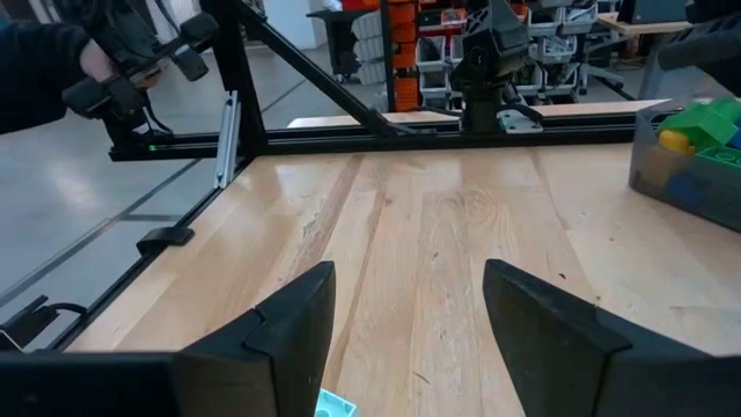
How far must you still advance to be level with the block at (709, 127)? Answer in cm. 25.5 cm
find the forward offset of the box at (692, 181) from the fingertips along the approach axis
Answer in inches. 9.5 in
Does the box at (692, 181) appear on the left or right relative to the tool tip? Right
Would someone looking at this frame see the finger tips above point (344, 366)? Yes
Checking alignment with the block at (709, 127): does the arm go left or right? Right
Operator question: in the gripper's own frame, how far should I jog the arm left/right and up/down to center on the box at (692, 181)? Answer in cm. 29.1 cm right and 4.1 cm down
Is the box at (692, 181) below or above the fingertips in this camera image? Above
